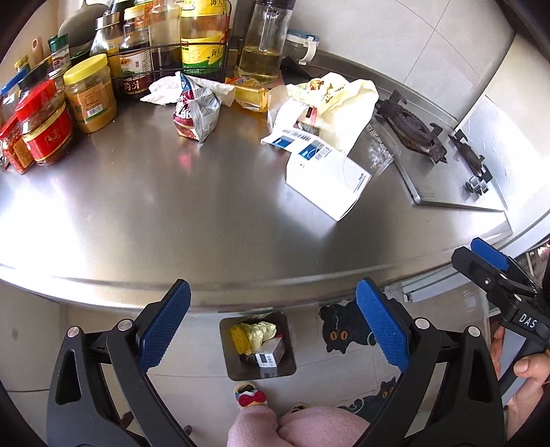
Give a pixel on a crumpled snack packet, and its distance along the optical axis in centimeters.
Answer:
[196,110], 18.8 centimeters

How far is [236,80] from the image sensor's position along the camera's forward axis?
0.255m

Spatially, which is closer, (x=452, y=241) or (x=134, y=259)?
(x=134, y=259)

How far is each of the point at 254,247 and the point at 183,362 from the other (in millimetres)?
872

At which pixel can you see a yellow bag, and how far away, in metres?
[343, 100], 0.209 metres

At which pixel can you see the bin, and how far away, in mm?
(261,370), 554 mm

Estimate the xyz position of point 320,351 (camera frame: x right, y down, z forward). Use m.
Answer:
(0.213, 0.618, 0.858)

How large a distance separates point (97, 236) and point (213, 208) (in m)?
0.123

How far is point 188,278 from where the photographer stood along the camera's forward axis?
157mm

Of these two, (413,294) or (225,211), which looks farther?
(413,294)

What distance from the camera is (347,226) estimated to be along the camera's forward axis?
8.64 inches

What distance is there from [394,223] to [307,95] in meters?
0.200

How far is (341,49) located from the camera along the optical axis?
0.445m

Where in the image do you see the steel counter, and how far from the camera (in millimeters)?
(144, 206), 177 millimeters

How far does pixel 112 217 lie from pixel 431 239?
0.398 meters

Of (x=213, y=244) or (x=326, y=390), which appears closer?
(x=213, y=244)

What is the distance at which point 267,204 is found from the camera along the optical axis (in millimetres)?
210

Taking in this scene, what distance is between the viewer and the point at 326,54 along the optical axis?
0.453 meters

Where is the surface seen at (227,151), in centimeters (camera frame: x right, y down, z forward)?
(-5.6, -8.2, 23.3)

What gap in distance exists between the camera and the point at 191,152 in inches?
8.72

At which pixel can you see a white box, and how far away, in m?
(326, 175), 0.186 m

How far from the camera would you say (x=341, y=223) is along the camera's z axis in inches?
8.66
